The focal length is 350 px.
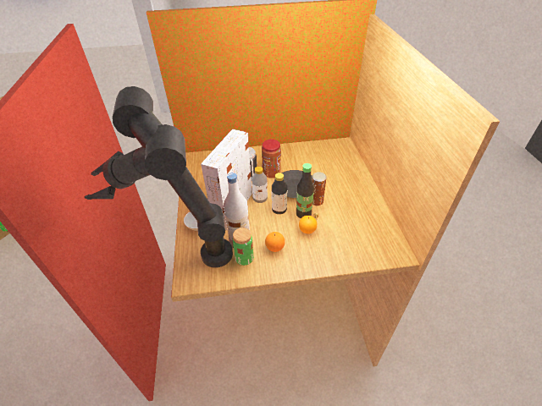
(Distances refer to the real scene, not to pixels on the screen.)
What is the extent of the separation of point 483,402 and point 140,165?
1.835m

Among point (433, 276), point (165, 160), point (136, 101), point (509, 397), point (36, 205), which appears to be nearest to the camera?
point (165, 160)

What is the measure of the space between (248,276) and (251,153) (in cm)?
52.5

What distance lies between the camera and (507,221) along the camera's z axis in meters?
2.416

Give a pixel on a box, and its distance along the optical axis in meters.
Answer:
(224,164), 1.112 meters

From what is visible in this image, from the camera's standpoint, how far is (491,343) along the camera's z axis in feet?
5.918

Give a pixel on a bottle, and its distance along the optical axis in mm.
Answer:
(305,193), 1216 mm

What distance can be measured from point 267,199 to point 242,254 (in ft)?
1.112

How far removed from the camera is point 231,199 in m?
1.068

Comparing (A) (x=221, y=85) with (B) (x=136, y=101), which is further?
(A) (x=221, y=85)

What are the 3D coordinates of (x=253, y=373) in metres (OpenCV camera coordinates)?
(-0.086, 0.845, 1.718)

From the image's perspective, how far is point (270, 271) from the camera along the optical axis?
1.144m

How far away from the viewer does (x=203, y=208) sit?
3.262ft

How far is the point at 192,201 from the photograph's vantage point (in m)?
0.962

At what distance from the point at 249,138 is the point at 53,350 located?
1.508 m

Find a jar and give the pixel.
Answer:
(243,246)

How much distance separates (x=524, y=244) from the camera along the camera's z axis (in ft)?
7.447

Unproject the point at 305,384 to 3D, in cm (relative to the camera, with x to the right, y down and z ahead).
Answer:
(16.6, 87.9, 167.8)

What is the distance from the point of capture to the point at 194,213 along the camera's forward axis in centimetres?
99.8
